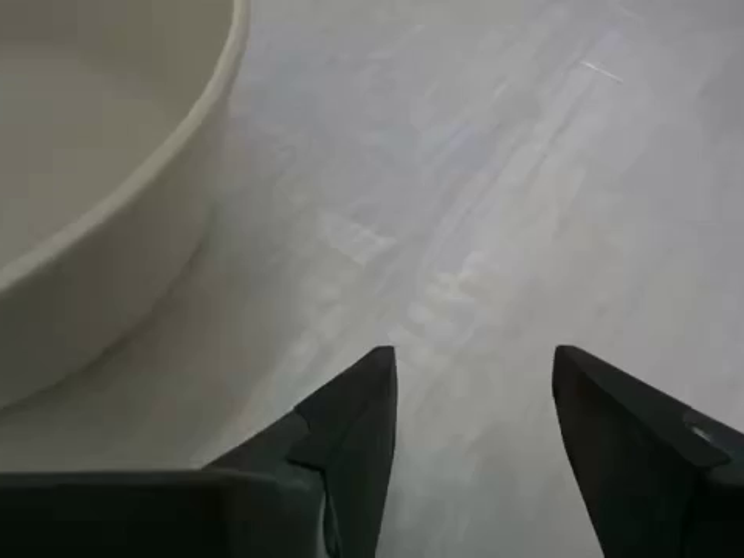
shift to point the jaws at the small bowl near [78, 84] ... left 14 centimeters, then up 6 centimeters
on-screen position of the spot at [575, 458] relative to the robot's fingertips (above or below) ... below
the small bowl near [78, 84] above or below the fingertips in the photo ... above
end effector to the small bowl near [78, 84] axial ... 10 centimeters
